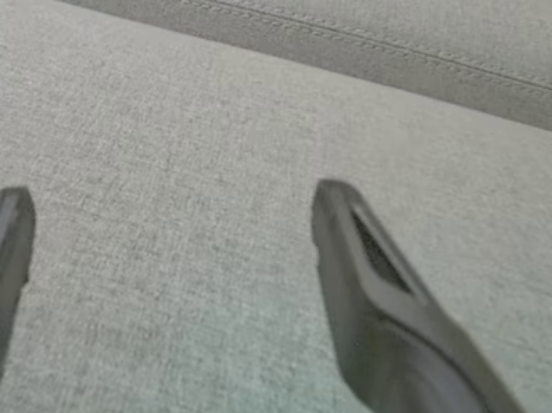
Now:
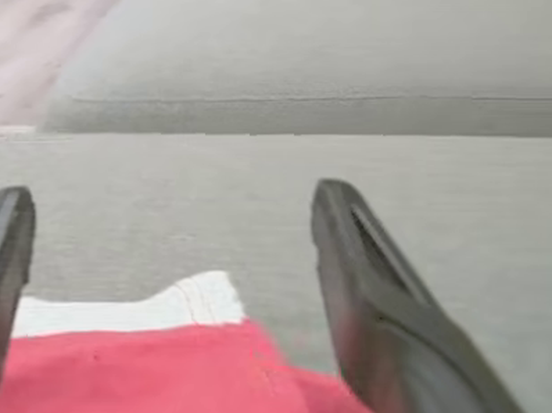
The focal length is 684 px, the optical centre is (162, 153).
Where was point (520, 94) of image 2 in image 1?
[490, 68]
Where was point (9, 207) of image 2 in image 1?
on the gripper
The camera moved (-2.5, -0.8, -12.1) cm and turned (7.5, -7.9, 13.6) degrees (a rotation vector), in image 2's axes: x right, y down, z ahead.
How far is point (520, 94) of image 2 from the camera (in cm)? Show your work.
In image 1: (490, 68)
Lens distortion: small
Without the rotation = (490, 68) rotated by (-7.5, 7.9, -13.6) degrees = (586, 63)
Disparity in x = 586 - 520 = 66 px
Pixels from centre = 586 - 162 = 424 px
Depth = (focal length * move right - pixels from centre * move ahead) / disparity = (684 * (-2.5) - 424 * (-12.1)) / 66 = (-1710 - (-5130.4)) / 66 = 3420.4 / 66 = 51.8 cm
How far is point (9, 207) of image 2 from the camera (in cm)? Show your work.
In image 1: it moves with the camera, so can't triangulate
Depth ≈ 10.5 cm
